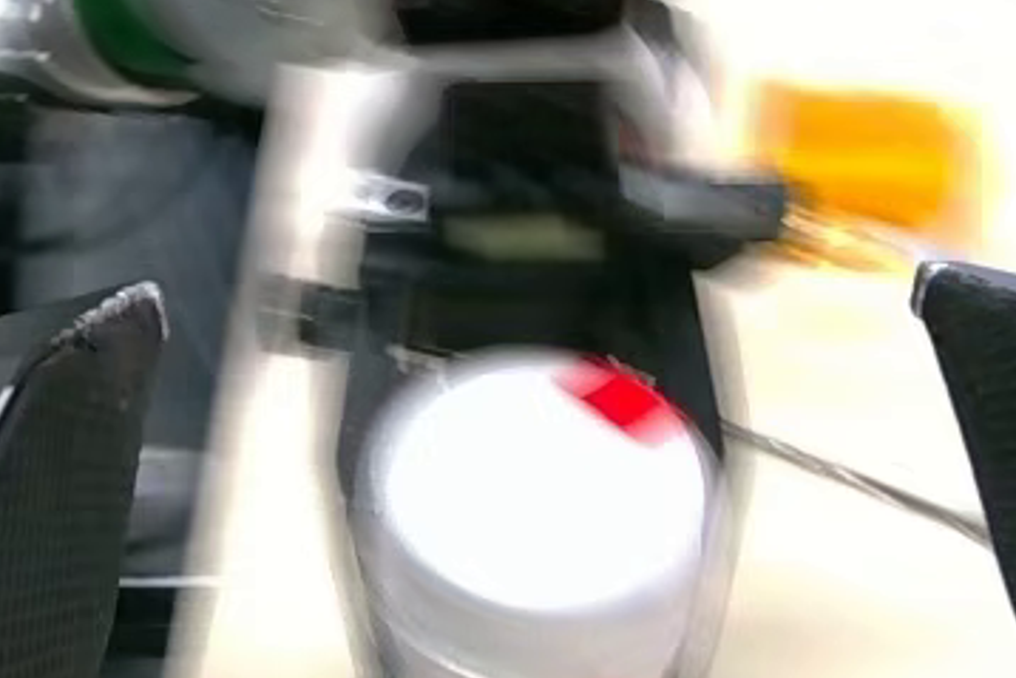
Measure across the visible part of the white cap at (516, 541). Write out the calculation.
Actual size ≈ 3.0 cm
Edge pixels: (367, 541), (702, 541)
Size in pixels = 702 - 367 = 335 px
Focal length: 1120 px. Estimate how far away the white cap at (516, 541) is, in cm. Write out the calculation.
Distance from the camera = focal length × actual size / size in pixels = 1120 × 3.0 / 335 = 10.0 cm
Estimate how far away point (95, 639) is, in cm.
8.3
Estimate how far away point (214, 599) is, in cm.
31.9
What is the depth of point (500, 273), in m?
0.172
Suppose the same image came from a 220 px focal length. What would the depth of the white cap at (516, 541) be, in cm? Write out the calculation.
Distance from the camera = focal length × actual size / size in pixels = 220 × 3.0 / 335 = 2.0 cm
